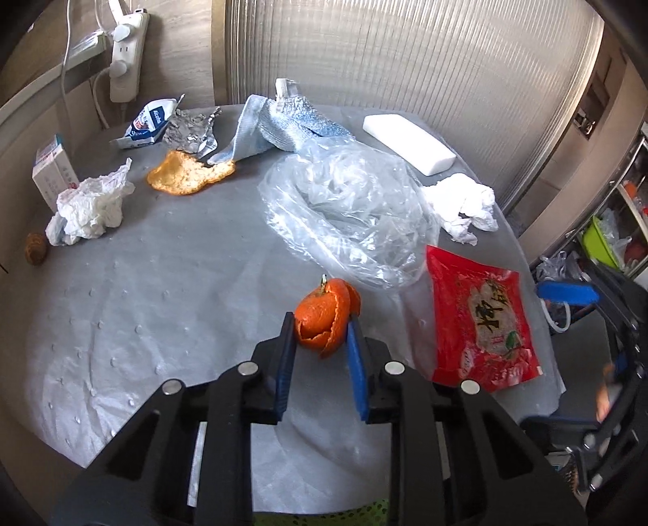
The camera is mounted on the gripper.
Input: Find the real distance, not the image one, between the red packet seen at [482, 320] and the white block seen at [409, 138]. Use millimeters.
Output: ~204mm
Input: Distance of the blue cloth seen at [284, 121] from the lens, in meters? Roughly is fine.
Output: 0.18m.
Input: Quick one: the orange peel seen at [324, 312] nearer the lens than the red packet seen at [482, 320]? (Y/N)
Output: Y
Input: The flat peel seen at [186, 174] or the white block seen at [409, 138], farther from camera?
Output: The white block is further.
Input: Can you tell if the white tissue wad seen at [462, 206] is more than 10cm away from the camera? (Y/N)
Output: Y
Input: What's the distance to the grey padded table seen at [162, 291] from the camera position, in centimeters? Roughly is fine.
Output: I'd estimate 13cm.
